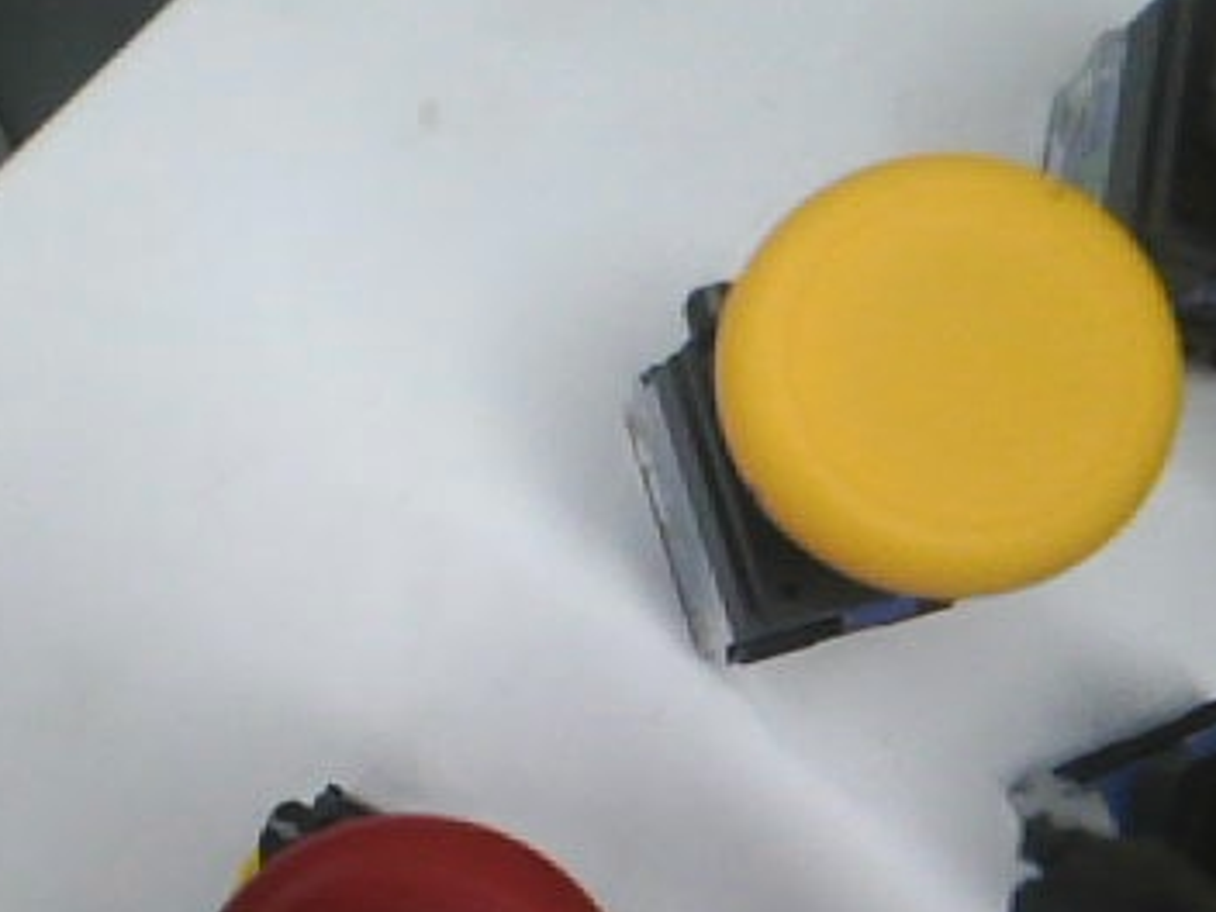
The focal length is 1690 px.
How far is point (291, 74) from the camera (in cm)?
22.3
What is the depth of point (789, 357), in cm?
14.2
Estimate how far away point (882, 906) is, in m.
0.210
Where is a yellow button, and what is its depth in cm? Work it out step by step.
Pixel: (951, 371)
Edges: (720, 376), (1179, 376)
Apparent size = 1179 - 720 = 459 px
Physical size ≈ 3.8 cm
Distance from the camera = focal length × physical size / apparent size = 1690 × 3.8 / 459 = 14.0 cm
